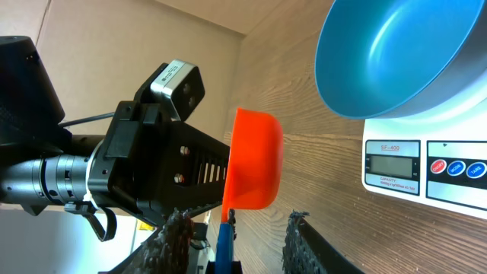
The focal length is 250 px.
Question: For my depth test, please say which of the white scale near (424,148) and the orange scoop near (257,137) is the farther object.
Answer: white scale

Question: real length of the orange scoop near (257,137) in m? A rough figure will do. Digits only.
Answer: 0.06

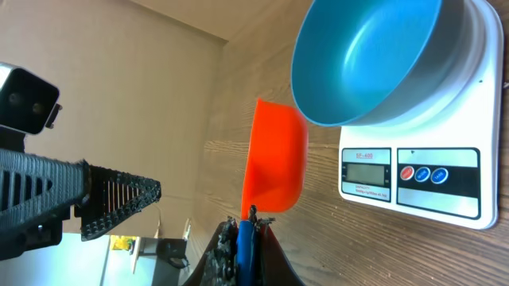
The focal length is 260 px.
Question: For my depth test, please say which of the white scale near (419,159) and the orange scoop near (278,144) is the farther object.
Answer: white scale

